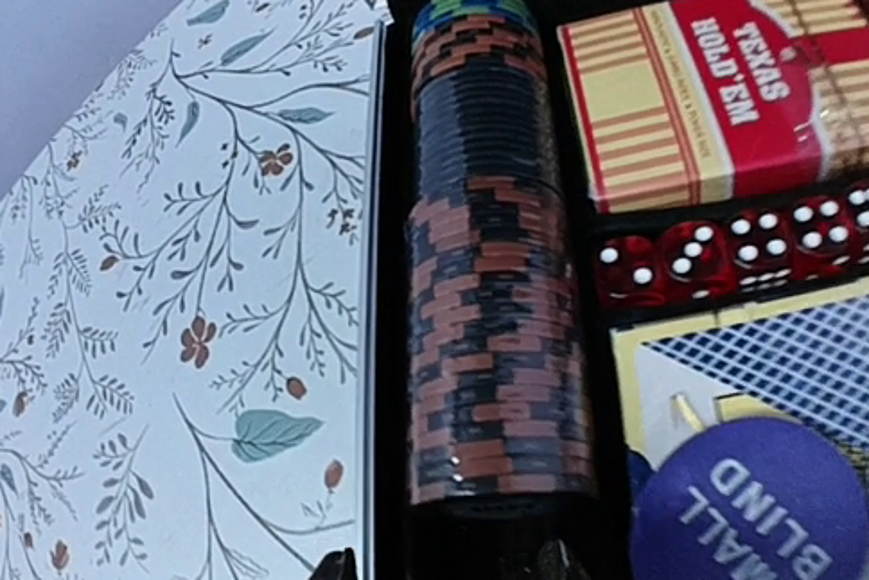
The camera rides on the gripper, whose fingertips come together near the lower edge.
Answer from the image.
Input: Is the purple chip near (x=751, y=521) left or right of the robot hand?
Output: Right
